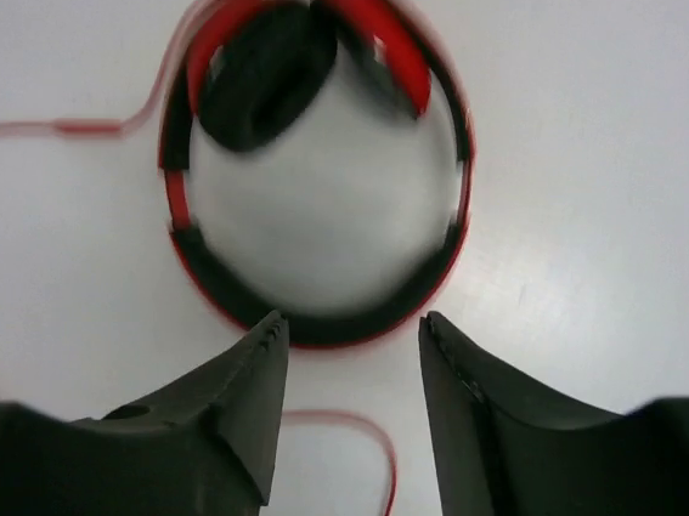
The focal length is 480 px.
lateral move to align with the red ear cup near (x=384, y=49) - 1.6 centimetres to the right.
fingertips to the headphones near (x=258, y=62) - 14.6 centimetres.
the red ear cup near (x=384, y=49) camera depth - 23.3 centimetres.
